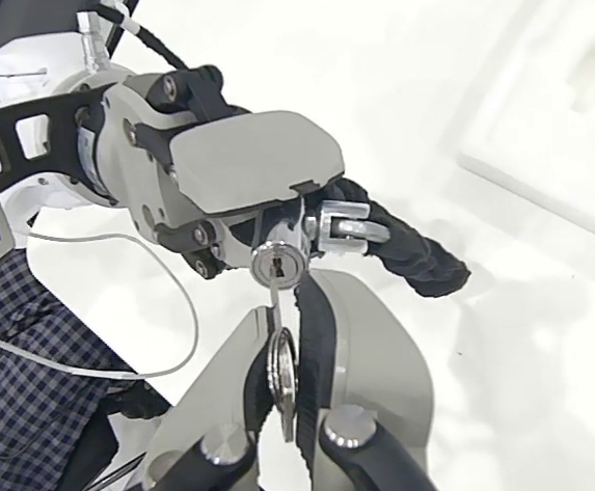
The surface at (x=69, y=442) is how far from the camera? 29.6 in
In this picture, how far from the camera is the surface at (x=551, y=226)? 16.6 in
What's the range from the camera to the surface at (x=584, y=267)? 16.0 in
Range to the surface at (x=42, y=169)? 10.4 in
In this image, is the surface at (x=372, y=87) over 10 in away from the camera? yes
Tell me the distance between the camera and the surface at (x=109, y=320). 24.0 in
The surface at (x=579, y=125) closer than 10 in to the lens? no
